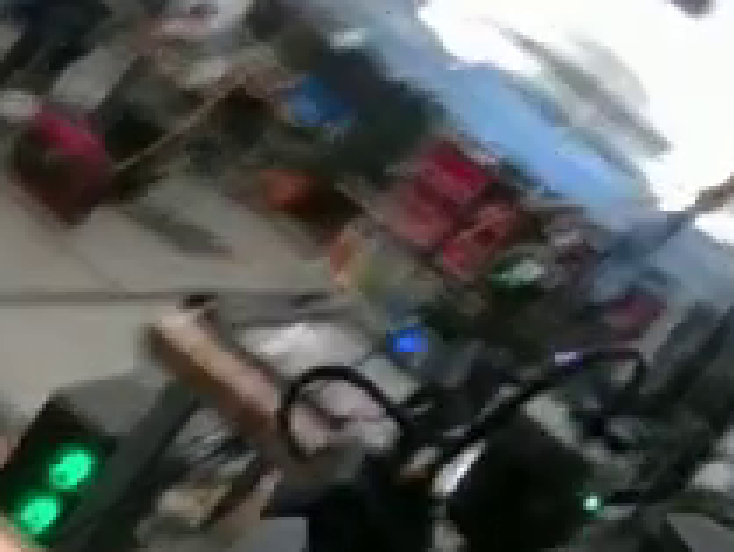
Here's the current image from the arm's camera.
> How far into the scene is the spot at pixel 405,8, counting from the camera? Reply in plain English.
16.0 feet from the camera.
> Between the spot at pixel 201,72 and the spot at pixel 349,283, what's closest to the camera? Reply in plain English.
The spot at pixel 349,283 is nearer.
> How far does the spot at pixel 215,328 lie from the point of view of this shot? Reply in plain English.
It's about 6.0 feet away.
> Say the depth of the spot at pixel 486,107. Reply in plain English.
About 15.9 feet.
